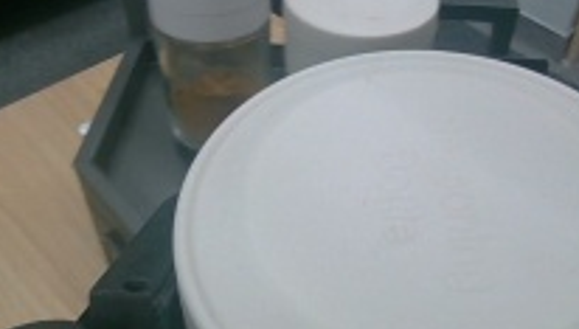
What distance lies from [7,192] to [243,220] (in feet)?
1.755

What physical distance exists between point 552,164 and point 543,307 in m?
0.023

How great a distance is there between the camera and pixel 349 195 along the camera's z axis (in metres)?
0.076

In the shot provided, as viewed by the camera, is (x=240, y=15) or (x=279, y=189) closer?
(x=279, y=189)

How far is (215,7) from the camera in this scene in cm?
27.4

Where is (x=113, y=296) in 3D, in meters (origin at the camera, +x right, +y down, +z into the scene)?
(-0.020, 0.015, 0.073)

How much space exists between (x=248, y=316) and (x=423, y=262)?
0.066ft

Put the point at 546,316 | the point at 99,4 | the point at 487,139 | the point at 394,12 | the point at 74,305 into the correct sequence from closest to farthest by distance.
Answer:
the point at 546,316 → the point at 487,139 → the point at 394,12 → the point at 74,305 → the point at 99,4

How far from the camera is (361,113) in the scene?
0.087m

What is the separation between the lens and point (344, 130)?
0.085m

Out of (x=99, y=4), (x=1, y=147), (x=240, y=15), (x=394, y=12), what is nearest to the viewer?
(x=394, y=12)

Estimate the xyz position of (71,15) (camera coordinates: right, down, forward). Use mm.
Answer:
(-621, -428, 1843)

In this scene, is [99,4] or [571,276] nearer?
[571,276]

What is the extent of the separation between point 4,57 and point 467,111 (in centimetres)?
182.2

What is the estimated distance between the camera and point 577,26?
4.990 ft

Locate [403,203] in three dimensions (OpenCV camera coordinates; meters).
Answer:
(0.014, 0.005, 0.074)

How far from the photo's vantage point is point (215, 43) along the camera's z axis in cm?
29.0

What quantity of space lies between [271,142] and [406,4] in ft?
0.434

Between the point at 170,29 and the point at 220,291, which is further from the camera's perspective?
the point at 170,29

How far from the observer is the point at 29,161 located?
582 millimetres

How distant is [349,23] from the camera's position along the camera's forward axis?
19.3 centimetres

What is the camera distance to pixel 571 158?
0.079m
